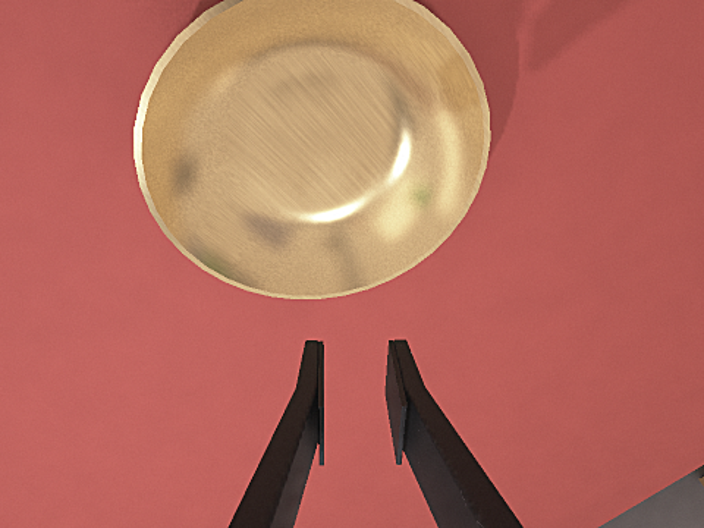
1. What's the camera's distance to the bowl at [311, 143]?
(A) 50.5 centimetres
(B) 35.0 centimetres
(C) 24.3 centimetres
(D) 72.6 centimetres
C
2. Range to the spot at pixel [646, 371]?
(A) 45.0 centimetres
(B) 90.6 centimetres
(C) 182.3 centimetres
A
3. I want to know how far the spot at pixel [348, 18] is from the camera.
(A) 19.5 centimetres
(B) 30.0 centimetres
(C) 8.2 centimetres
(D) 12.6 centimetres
A
